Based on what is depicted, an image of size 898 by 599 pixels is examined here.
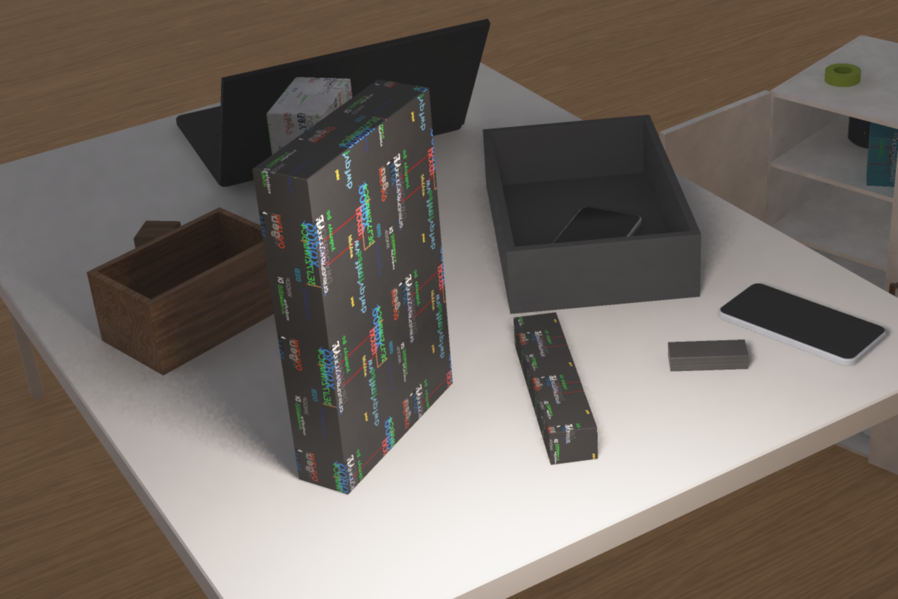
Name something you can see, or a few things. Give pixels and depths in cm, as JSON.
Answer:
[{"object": "box", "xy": [555, 389], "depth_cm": 139.0}, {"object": "block", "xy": [708, 355], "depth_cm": 145.6}]

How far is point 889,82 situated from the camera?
103.71 inches

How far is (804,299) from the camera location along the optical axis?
5.073 feet

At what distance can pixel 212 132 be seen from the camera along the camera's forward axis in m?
1.993

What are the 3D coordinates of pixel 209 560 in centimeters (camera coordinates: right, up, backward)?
(-20.2, -22.0, -127.3)

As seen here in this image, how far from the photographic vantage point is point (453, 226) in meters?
1.749

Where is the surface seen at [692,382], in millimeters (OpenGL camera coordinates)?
(234, -80, -1447)

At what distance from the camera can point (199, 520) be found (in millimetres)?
1318

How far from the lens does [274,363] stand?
1.525m

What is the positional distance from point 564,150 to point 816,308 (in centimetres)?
40.8

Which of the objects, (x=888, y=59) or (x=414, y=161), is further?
(x=888, y=59)

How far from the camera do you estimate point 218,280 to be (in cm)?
153.4

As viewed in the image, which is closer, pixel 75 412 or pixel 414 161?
pixel 414 161

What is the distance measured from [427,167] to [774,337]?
1.338 ft

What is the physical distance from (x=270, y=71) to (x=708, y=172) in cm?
112.0

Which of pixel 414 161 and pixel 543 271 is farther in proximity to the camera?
pixel 543 271

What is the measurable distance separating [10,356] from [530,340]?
2.174 m

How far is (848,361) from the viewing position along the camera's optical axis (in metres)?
1.448
